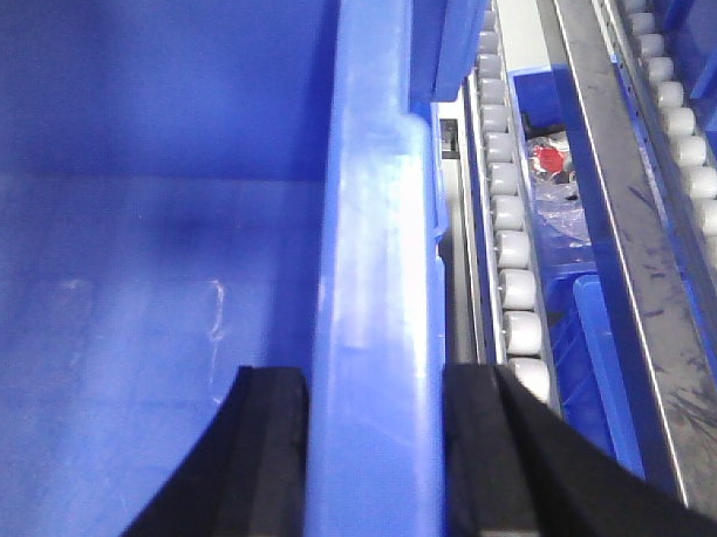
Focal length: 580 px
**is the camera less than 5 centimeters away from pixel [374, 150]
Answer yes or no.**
No.

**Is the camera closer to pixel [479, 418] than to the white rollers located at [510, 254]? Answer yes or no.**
Yes.

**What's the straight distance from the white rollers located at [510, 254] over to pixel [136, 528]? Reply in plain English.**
The 3D distance between the white rollers located at [510, 254] and pixel [136, 528] comes to 40.8 centimeters.

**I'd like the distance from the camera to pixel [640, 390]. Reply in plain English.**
In camera coordinates, pixel [640, 390] has a depth of 36.3 centimeters.

